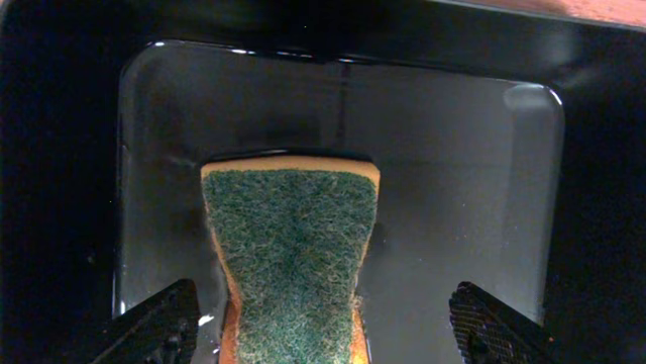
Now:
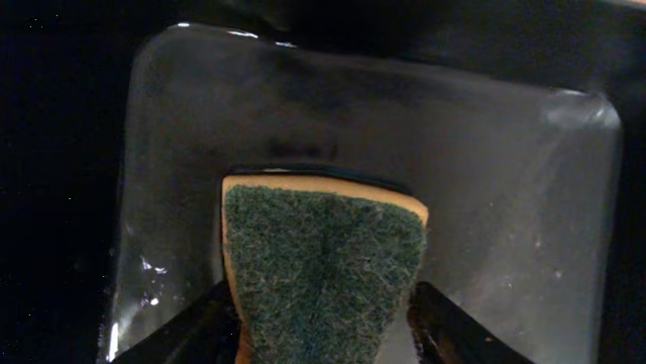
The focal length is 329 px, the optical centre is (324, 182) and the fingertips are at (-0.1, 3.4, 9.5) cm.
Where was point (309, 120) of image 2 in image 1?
[279, 110]
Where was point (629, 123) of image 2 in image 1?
[569, 107]
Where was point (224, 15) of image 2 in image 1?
[201, 30]
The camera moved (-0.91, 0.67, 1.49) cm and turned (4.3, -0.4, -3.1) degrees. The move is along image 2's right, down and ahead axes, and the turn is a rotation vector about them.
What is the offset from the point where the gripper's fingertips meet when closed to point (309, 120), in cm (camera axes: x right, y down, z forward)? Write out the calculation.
Same point in image 1: (279, 110)
Lens distortion: small
Without the rotation = (279, 110) rotated by (-4.3, 0.4, 3.1) degrees = (285, 133)
Parallax in x = 285 − 309 = -24 px
Pixels from centre = 285 − 324 = -39 px
Depth = (focal length × move right − pixels from centre × move ahead) / parallax = (329 × (-0.91) − (-39) × 1.49) / (-24) = (-299.39 − (-58.11)) / (-24) = -241.28 / (-24) = 10.1 cm
Right of the camera = (x − centre x) × depth / focal length = (309 − 324) × 10.1 / 329 = -0.5 cm
Down from the camera = (y − centre y) × depth / focal length = (120 − 182) × 10.1 / 329 = -1.9 cm
From the fingertips = (right, down, depth) − fingertips = (-0.5, -1.9, 10.1) − (-0.1, 3.4, 9.5) = (-0.4, -5.3, 0.6) cm
Between the fingers? no
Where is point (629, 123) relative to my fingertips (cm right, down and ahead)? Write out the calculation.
Same point in image 1: (569, 107)
Lens distortion: small
Without the rotation = (569, 107) rotated by (-4.3, 0.4, 3.1) degrees = (572, 145)
Parallax in x = 572 − 629 = -57 px
Pixels from centre = 572 − 324 = 248 px
Depth = (focal length × move right − pixels from centre × move ahead) / parallax = (329 × (-0.91) − 248 × 1.49) / (-57) = (-299.39 − 369.52) / (-57) = -668.91 / (-57) = 11.7 cm
Right of the camera ≈ 11.0 cm
Down from the camera ≈ -2.1 cm
From the fingertips = (right, down, depth) − fingertips = (11.0, -2.1, 11.7) − (-0.1, 3.4, 9.5) = (11.1, -5.5, 2.2) cm
Between the fingers? no
